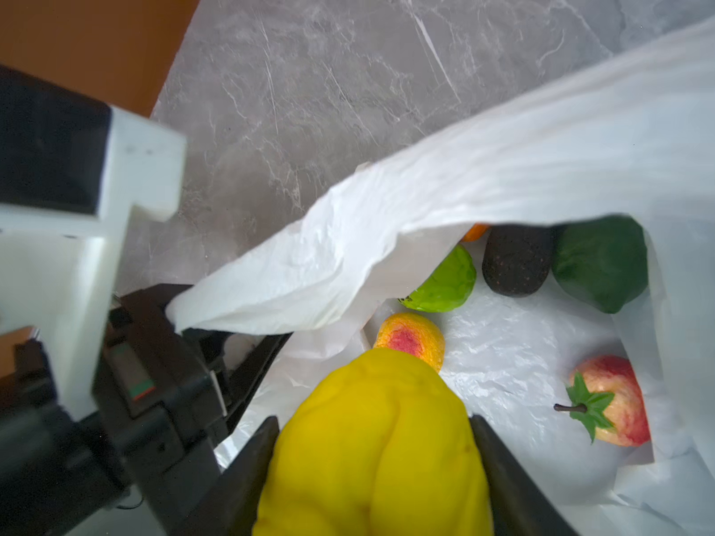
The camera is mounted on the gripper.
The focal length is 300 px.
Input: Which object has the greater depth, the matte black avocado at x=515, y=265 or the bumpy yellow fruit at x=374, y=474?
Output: the matte black avocado
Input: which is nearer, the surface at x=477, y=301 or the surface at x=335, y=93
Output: the surface at x=477, y=301
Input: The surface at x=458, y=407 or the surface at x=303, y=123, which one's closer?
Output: the surface at x=458, y=407
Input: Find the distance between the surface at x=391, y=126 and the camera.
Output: ~0.349 m
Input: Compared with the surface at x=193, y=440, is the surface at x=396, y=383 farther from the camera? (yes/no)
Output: no
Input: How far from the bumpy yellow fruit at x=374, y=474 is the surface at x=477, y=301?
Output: ~0.242 m
